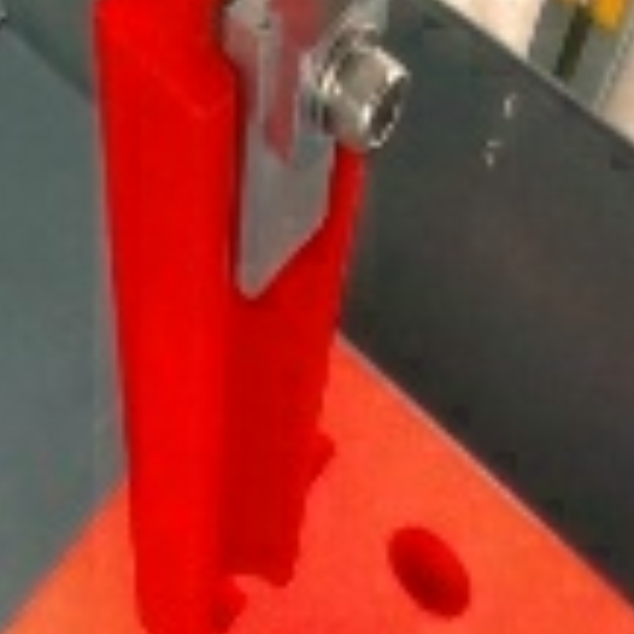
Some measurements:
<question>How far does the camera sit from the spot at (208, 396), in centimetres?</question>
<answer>About 16.5 centimetres from the camera.</answer>
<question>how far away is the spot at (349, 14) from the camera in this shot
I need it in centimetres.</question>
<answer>Roughly 12.2 centimetres from the viewpoint.</answer>
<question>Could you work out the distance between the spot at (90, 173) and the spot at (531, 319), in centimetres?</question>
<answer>It comes to 26.3 centimetres.</answer>
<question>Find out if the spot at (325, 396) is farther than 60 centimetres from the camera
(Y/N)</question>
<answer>N</answer>
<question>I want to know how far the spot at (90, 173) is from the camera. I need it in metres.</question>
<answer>Maybe 0.549 metres.</answer>
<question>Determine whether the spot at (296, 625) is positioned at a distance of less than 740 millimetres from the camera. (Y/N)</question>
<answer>Y</answer>
